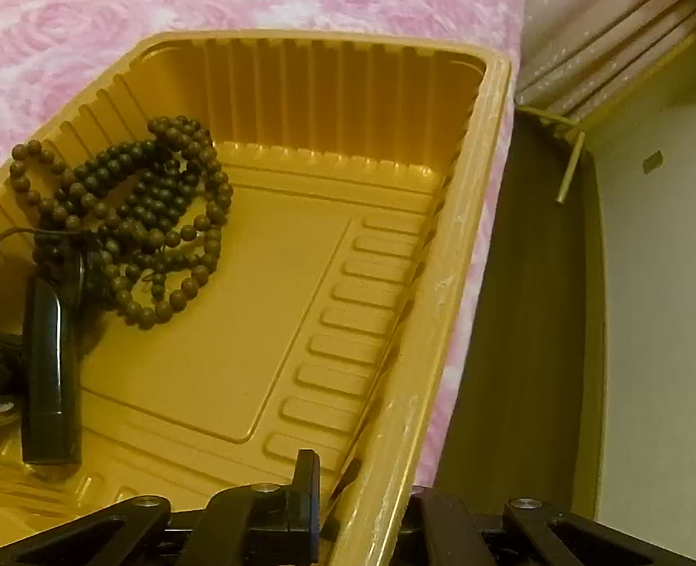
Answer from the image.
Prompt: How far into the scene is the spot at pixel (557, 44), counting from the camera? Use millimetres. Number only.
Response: 1665

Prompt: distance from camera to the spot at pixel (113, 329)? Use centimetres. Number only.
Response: 21.3

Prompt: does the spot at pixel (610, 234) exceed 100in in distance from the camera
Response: No.

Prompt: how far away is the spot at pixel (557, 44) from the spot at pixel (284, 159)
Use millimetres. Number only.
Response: 1768

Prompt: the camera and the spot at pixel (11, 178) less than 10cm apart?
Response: No.

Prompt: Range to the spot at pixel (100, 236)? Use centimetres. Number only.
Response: 22.0

